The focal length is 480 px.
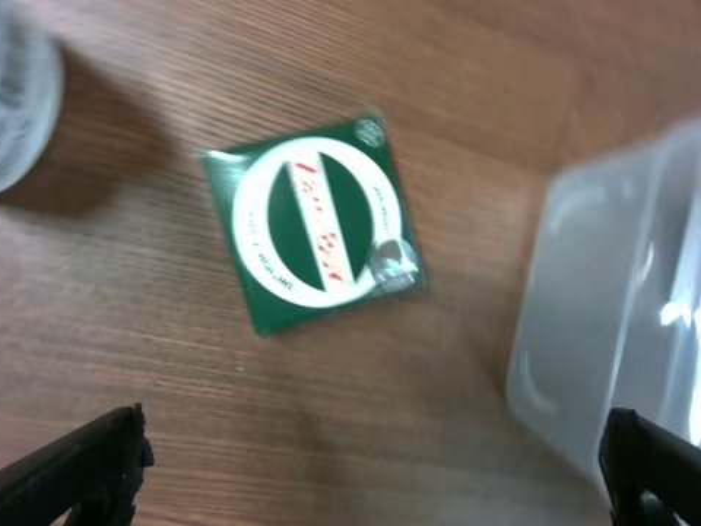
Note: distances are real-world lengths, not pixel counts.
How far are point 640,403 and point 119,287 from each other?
23.0cm

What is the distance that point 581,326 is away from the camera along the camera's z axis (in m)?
0.207

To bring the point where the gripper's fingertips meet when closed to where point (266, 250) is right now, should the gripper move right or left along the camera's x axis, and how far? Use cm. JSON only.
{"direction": "left", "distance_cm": 3.2}

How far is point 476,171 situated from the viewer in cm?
19.7

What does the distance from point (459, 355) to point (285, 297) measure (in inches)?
3.23

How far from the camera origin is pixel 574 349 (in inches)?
8.12

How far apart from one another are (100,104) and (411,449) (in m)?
0.179

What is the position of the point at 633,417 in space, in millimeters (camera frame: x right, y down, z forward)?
(52, 28, 83)

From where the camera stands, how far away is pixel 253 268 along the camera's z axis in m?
0.158

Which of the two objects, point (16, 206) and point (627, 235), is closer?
point (16, 206)

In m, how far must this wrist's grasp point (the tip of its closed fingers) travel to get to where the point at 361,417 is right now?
0.101

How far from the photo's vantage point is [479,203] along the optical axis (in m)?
0.198

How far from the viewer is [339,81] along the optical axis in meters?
0.187

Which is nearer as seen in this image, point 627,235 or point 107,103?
point 107,103

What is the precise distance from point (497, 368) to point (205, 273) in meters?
0.126

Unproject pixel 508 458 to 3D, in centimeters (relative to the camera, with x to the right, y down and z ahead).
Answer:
(7.0, 8.5, 20.3)

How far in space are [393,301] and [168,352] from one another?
8.8 cm

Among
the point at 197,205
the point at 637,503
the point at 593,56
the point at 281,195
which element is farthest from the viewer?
the point at 593,56

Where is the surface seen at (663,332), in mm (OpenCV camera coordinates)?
(147, 33, 213)

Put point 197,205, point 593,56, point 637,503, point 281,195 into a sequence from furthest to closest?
1. point 593,56
2. point 197,205
3. point 281,195
4. point 637,503

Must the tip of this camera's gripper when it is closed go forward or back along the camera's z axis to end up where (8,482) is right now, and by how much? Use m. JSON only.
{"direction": "back", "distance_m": 0.029}

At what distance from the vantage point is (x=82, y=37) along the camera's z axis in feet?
0.568

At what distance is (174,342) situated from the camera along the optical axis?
0.592ft

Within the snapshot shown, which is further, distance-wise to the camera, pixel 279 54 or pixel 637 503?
pixel 279 54

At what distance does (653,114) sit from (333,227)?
163 millimetres

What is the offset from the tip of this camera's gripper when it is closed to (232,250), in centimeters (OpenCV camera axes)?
(-4.3, -3.8, 6.3)

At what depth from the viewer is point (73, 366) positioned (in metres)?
0.175
